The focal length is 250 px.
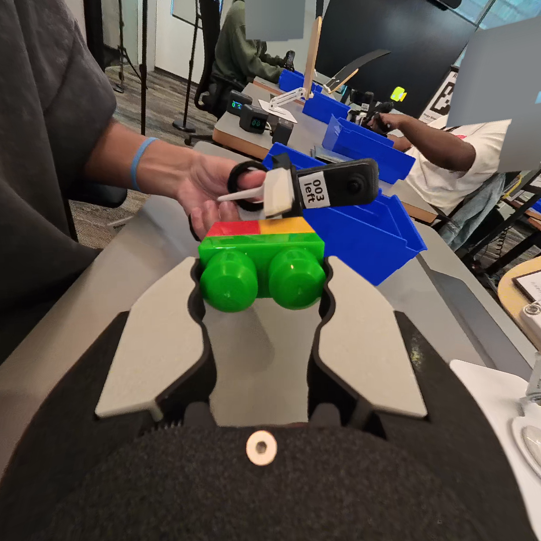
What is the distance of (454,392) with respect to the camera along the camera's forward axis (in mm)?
64

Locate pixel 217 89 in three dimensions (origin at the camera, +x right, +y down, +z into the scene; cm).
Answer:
(-41.1, -139.5, 194.1)

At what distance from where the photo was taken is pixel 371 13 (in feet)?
9.428

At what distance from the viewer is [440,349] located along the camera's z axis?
382 mm

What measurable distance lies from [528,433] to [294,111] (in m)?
1.520

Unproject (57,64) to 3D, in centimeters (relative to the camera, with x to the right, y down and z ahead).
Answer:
(-21.6, -20.7, 25.0)

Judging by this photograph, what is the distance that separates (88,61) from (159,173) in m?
0.138

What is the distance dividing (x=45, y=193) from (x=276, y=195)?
0.241 m

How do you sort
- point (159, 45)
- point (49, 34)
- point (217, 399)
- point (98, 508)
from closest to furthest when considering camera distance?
point (98, 508) → point (217, 399) → point (49, 34) → point (159, 45)

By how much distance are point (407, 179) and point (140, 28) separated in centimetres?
447.4

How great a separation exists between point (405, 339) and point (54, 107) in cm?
38.0

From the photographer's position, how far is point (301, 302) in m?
0.116

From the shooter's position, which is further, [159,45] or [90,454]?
[159,45]

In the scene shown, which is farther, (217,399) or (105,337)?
(217,399)

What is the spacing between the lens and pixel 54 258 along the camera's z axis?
0.765ft

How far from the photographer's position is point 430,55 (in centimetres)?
308.4

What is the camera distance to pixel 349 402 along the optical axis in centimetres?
6.4

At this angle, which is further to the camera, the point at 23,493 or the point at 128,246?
the point at 128,246

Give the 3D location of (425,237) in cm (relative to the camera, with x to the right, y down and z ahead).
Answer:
(44.5, -9.2, 72.4)

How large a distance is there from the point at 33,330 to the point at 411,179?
137.7 centimetres

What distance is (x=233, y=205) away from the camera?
0.245 m

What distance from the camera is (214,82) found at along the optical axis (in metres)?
1.969

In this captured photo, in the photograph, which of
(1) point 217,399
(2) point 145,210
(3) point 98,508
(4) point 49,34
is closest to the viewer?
(3) point 98,508
